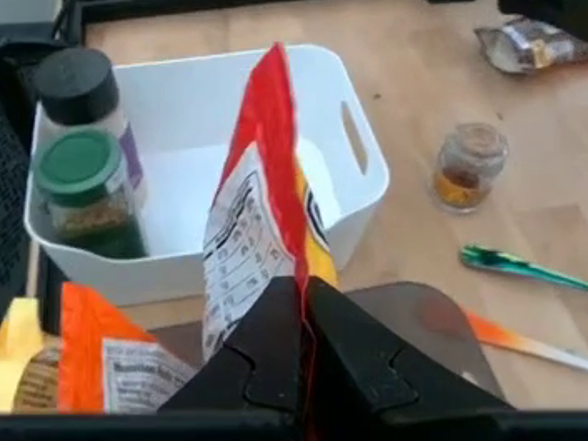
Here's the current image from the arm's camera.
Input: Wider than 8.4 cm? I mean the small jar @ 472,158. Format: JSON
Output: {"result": false}
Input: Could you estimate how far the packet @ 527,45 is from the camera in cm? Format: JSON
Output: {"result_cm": 44.0}
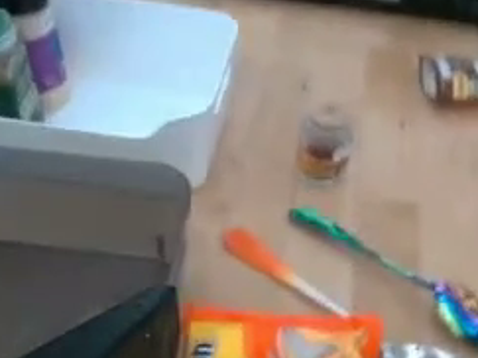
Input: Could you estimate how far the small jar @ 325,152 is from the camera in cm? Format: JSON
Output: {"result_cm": 47.3}
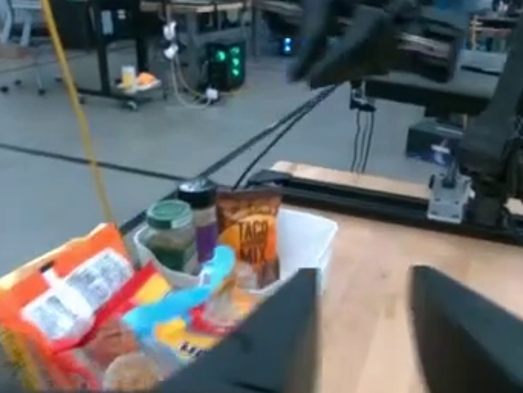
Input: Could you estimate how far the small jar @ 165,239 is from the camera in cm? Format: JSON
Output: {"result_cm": 49.8}
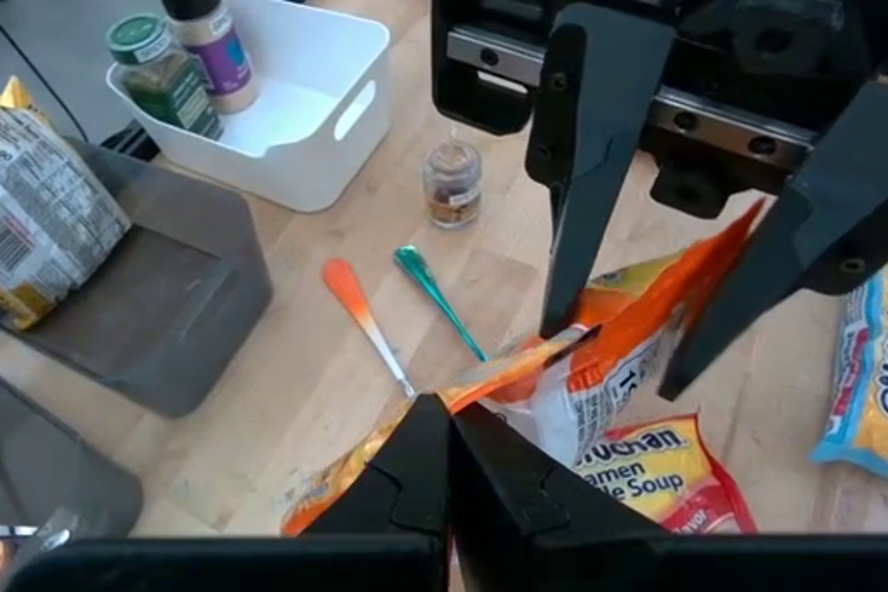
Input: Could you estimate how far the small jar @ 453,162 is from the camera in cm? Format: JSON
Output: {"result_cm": 37.5}
